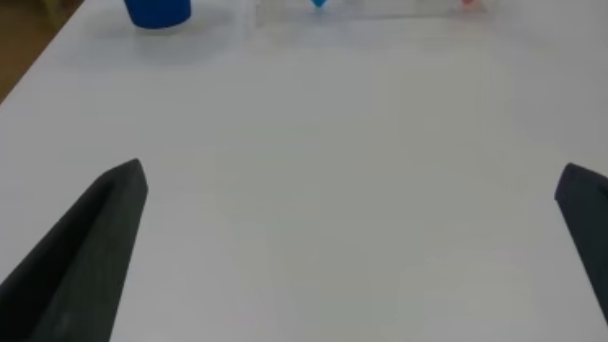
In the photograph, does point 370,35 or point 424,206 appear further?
point 370,35

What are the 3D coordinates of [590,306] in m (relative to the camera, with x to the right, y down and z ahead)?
(0.146, 0.069, 0.260)

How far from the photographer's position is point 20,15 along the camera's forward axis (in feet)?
7.87

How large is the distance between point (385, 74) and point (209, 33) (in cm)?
18.0

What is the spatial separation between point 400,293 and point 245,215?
0.10 m

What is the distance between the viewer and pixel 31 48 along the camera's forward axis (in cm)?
215.0

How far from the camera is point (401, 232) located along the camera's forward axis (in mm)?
306

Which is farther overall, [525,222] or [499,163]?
[499,163]

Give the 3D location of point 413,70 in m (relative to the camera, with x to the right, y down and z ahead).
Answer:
(0.092, -0.084, 0.449)

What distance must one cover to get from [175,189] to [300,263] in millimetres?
104

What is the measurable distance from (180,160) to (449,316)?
206mm

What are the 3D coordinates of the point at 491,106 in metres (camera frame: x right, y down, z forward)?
(0.144, -0.049, 0.406)

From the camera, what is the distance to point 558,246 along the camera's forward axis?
0.961 feet

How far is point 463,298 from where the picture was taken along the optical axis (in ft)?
0.88

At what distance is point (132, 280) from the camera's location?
0.28 metres

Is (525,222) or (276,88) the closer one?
(525,222)

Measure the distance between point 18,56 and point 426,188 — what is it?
7.126ft

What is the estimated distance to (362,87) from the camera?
43.3 centimetres

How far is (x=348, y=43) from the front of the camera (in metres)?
0.49

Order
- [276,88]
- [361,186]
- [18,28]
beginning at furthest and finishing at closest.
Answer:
[18,28]
[276,88]
[361,186]

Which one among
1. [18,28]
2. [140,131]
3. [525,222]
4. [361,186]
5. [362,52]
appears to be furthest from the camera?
[18,28]

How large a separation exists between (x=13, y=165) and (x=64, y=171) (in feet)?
0.13

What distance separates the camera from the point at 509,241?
298 millimetres
